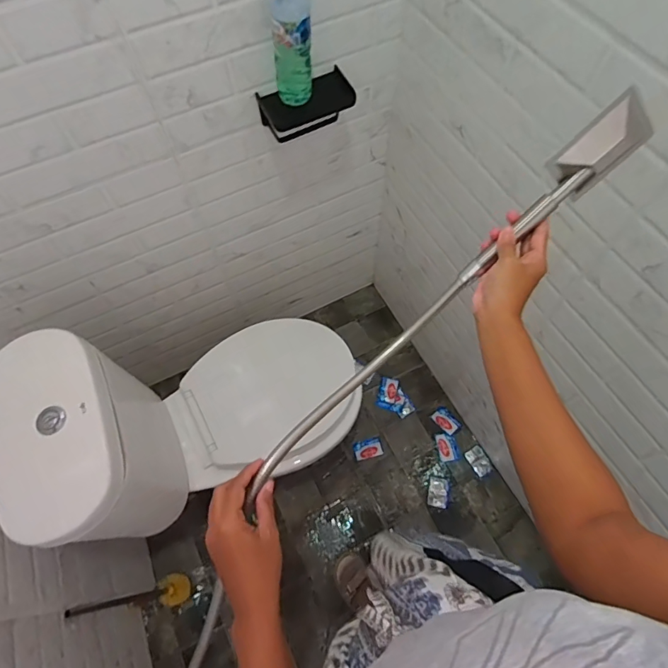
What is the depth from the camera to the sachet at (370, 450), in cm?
145.8
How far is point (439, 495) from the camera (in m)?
1.39
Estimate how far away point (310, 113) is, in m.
0.85
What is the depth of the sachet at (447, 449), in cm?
144.8
